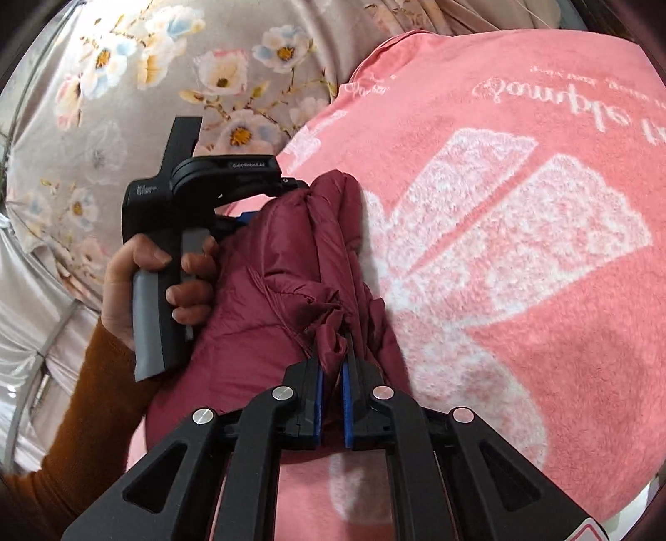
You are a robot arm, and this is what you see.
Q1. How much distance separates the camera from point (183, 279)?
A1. 16.5 cm or so.

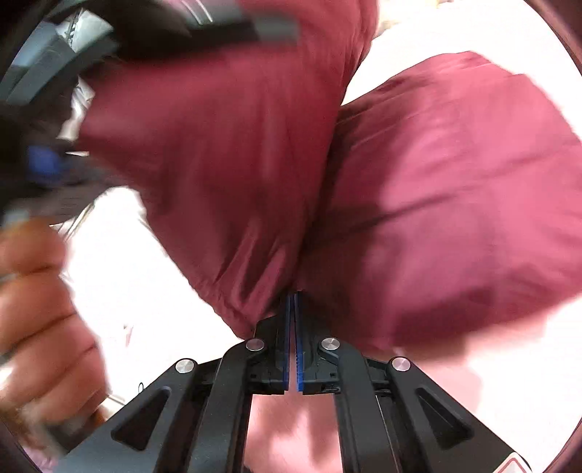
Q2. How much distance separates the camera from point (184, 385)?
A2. 5.5 cm or so.

